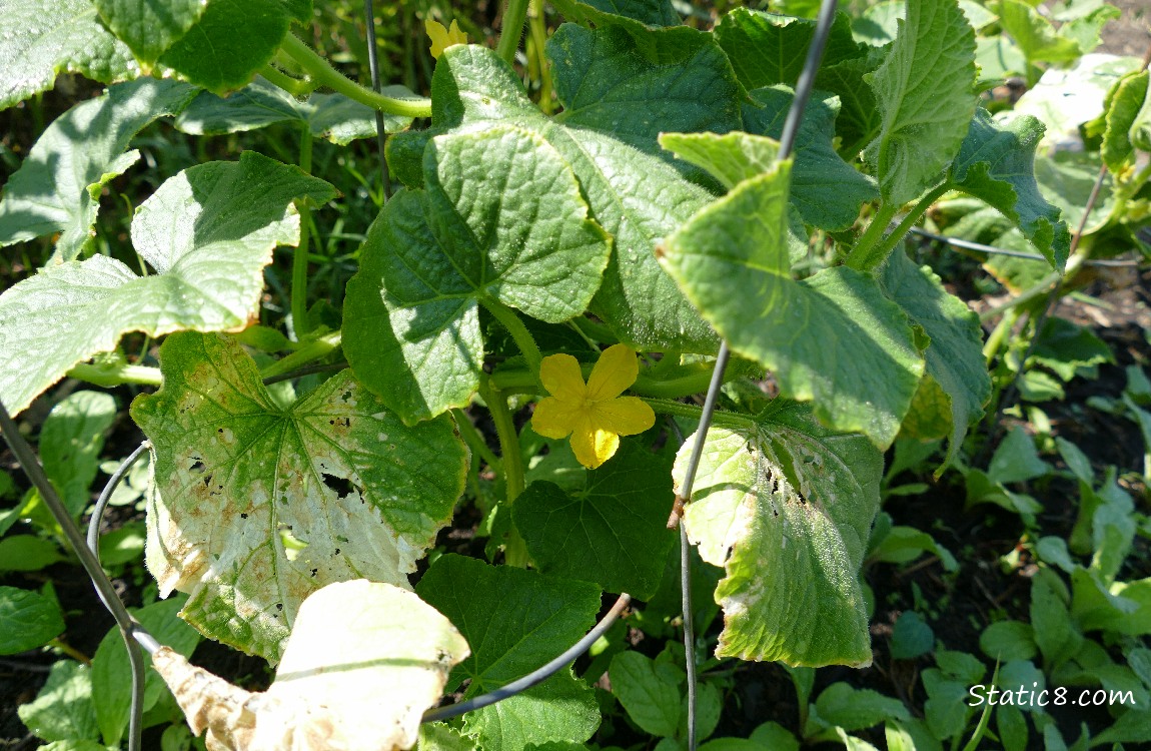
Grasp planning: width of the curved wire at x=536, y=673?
0.4 centimeters
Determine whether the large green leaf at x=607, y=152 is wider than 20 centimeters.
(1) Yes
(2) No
2
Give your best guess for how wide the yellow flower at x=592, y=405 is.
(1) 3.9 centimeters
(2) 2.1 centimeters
1
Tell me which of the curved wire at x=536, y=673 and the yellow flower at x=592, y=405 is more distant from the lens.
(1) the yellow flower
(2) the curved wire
1
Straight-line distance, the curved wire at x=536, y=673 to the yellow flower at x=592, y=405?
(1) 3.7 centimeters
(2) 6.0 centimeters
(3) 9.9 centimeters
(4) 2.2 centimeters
3
